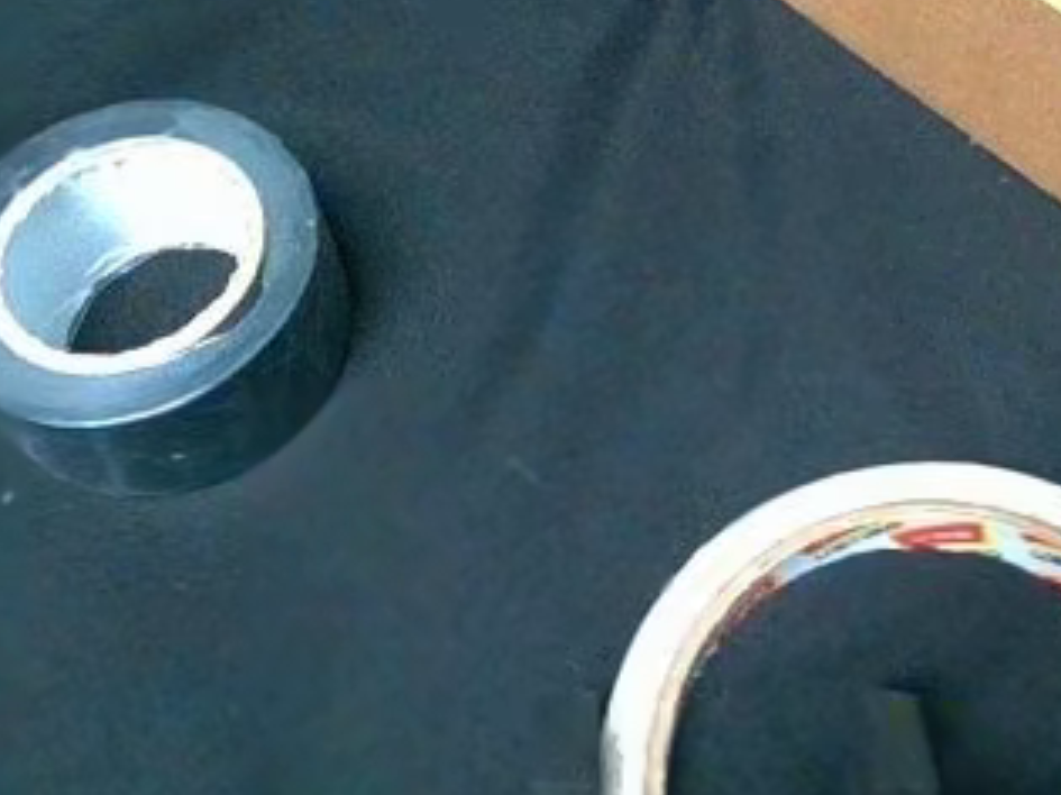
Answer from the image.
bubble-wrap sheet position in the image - not visible
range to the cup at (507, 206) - not in view
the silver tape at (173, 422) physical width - 5.8cm
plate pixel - no plate in view
